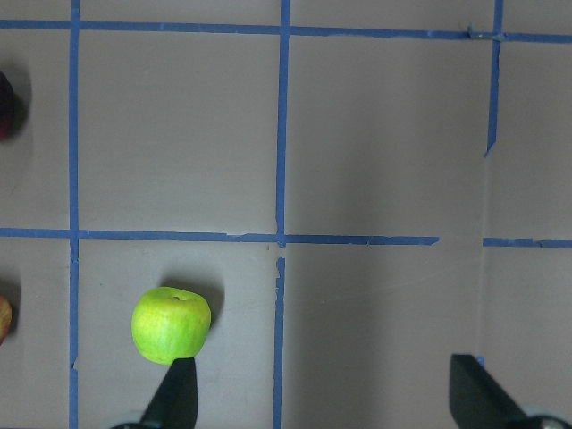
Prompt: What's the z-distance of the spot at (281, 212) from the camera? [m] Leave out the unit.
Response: 0.482

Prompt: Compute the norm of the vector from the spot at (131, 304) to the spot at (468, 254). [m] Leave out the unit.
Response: 0.399

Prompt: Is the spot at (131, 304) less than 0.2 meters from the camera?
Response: nope

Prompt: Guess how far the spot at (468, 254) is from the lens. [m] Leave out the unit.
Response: 0.485

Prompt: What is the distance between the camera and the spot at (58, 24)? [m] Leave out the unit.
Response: 0.469

